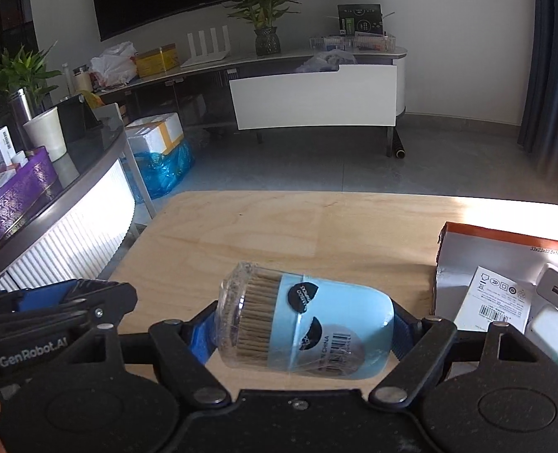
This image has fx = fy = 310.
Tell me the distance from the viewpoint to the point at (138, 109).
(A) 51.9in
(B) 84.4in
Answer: (A) 51.9in
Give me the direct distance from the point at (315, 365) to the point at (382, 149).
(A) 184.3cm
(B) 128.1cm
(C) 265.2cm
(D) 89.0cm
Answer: (B) 128.1cm
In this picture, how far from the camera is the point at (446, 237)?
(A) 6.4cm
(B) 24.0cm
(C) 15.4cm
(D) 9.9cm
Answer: (B) 24.0cm
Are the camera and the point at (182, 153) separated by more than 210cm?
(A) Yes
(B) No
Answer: (B) No
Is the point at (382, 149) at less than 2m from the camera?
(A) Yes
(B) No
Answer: (A) Yes
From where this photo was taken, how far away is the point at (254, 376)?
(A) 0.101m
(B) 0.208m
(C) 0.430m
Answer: (B) 0.208m
